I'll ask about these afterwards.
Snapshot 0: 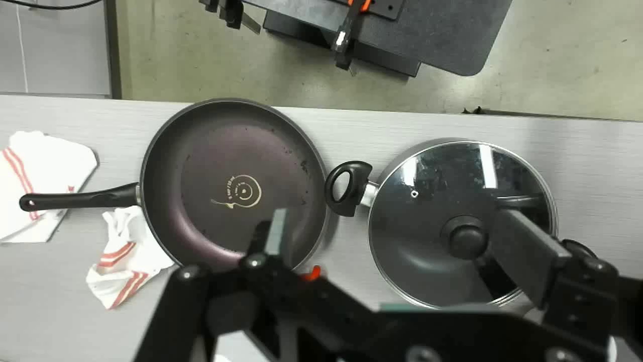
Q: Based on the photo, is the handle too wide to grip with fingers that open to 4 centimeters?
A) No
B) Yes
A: B) Yes
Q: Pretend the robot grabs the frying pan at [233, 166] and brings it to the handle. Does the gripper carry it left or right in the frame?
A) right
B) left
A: A) right
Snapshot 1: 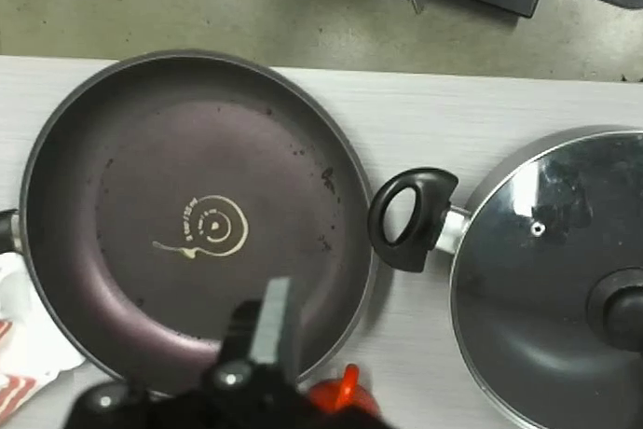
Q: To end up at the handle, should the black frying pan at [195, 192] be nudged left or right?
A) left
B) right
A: B) right
